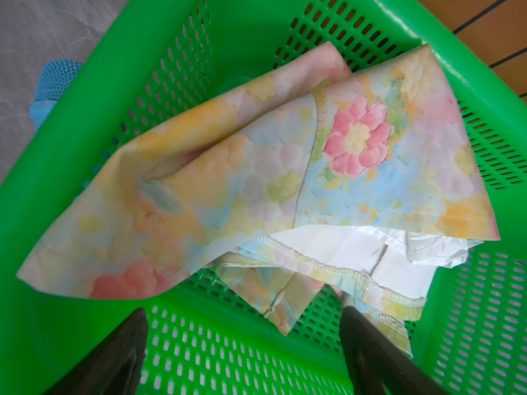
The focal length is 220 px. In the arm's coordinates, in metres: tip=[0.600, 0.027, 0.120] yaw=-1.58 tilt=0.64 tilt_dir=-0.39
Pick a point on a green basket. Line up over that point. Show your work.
Green basket: pixel (23, 205)
Going straight down, the gripper lands at: (215, 276)
Offset right in the picture ≈ -0.081 m
Offset up in the picture ≈ 0.045 m
Picture right, in the arm's axes = (cos(yaw), sin(yaw)) = (cos(-1.58), sin(-1.58)) = (-0.009, -1.000)
Picture up, in the arm's axes = (-sin(yaw), cos(yaw)) = (1.000, -0.009)
Move = offset right · picture right + offset up · picture up = -0.081 · (-0.009, -1.000) + 0.045 · (1.000, -0.009) = (0.046, 0.081) m
Target = tip + move = (0.600, 0.027) + (0.046, 0.081) = (0.646, 0.108) m
Length of the move = √(0.046² + 0.081²) = 0.093 m
Lined up already (within 0.02 m)? 0.093 ≥ 0.02, so no
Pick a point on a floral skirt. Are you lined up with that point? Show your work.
Floral skirt: pixel (245, 171)
Going straight down, the gripper lands at: (215, 276)
Offset right in the picture ≈ 0.005 m
Offset up in the picture ≈ 0.065 m
Picture right, in the arm's axes = (cos(yaw), sin(yaw)) = (cos(-1.58), sin(-1.58)) = (-0.009, -1.000)
Picture up, in the arm's axes = (-sin(yaw), cos(yaw)) = (1.000, -0.009)
Move = offset right · picture right + offset up · picture up = 0.005 · (-0.009, -1.000) + 0.065 · (1.000, -0.009) = (0.065, -0.006) m
Target = tip + move = (0.600, 0.027) + (0.065, -0.006) = (0.665, 0.021) m
Length of the move = √(0.065² + (-0.006)²) = 0.065 m
Lined up (within 0.02 m)? 0.065 ≥ 0.02, so no
